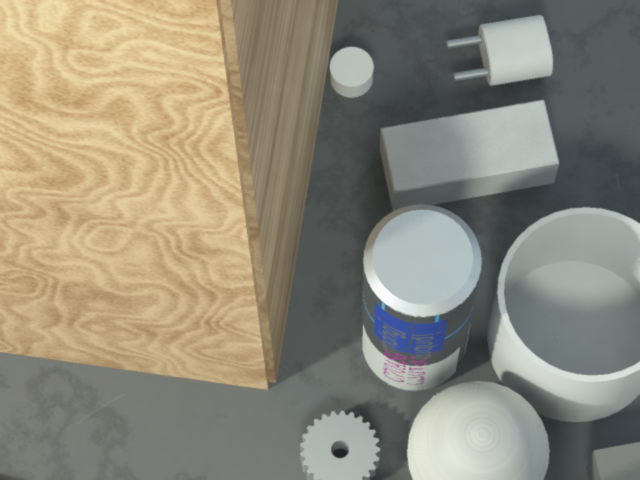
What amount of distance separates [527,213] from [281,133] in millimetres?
235

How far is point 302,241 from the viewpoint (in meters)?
1.08

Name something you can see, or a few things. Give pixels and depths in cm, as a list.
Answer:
- cap (351, 72): 109.9 cm
- box (469, 155): 106.7 cm

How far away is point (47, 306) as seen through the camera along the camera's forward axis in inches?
38.42

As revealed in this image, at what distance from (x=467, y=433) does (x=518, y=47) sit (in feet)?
0.73

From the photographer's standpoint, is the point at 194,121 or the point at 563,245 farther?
the point at 563,245

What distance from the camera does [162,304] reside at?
0.94 m

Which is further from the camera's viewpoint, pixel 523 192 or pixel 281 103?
pixel 523 192

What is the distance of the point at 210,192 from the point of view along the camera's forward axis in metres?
0.80

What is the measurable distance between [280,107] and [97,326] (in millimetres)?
182

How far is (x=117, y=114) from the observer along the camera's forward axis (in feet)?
2.42

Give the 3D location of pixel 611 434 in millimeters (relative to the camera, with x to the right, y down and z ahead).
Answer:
(146, 97, 1048)

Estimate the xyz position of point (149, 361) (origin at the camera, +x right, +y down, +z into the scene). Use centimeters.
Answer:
(-8.5, 6.0, 104.1)

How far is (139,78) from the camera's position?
70.3 cm

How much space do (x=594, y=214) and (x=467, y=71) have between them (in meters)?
0.13

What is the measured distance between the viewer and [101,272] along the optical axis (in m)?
0.91

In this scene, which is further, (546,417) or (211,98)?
(546,417)

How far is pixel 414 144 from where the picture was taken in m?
1.07
